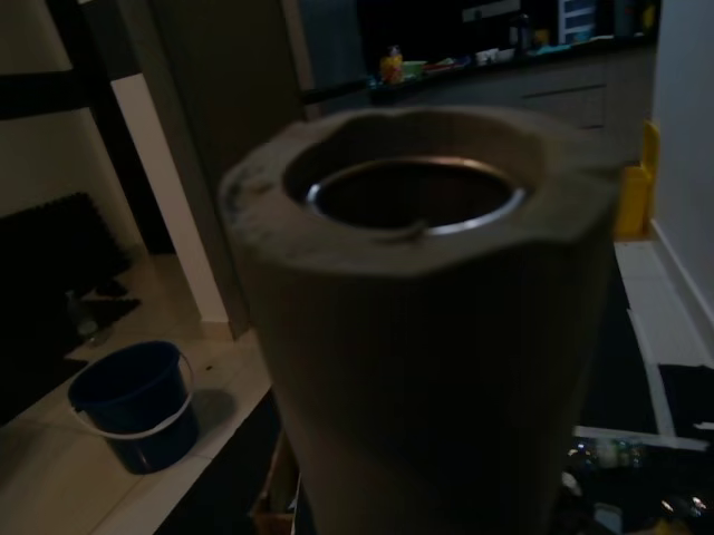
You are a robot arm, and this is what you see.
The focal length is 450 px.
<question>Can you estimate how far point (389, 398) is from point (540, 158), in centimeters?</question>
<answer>4.8</answer>
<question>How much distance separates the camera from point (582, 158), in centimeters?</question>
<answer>7.4</answer>
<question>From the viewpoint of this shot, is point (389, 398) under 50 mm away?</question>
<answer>no</answer>
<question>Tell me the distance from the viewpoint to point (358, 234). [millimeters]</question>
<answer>63</answer>
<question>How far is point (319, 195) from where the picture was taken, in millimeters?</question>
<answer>85</answer>
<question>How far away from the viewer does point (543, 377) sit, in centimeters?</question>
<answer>6.9</answer>
